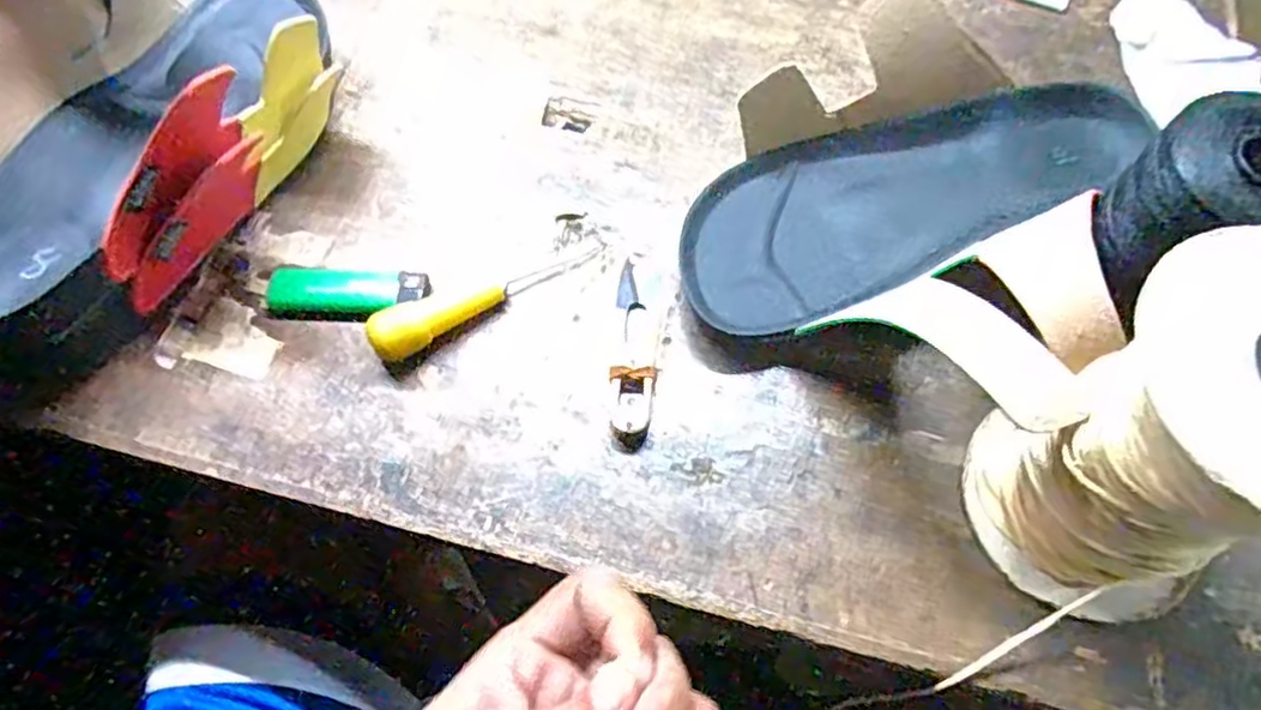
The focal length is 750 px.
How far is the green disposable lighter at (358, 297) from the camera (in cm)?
38.8
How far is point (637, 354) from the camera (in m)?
0.371
